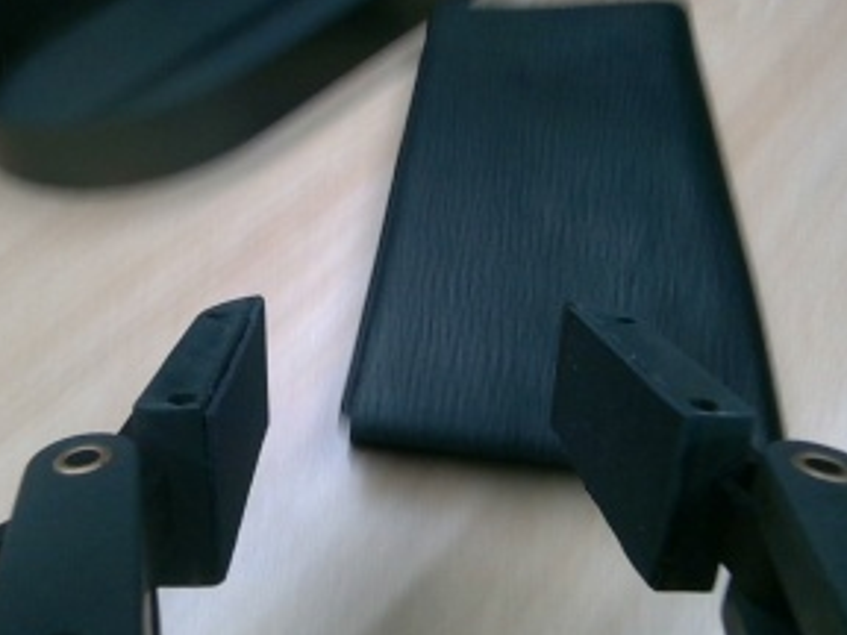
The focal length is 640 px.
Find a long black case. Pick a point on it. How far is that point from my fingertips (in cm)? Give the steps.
Where the fingertips would meet: pixel (411, 348), depth ≈ 11.2 cm
Long black case: pixel (557, 207), depth ≈ 18.9 cm
Forward = object depth - fingertip depth = 18.9 - 11.2 = 7.7 cm
Right of the fingertips ≈ 5.1 cm
Down from the fingertips ≈ -3.7 cm
Straight-line distance = sqrt(forward^2 + right^2 + down^2) = sqrt(7.7^2 + 5.1^2 + (-3.7)^2) = 9.9 cm
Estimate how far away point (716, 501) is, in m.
0.070
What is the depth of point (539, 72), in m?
0.229
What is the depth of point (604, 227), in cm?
18.2
